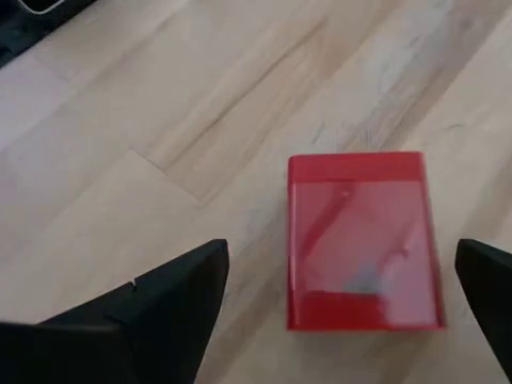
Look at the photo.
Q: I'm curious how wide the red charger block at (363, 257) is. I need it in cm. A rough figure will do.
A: 4 cm
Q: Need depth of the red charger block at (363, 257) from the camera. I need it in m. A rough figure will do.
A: 0.10 m
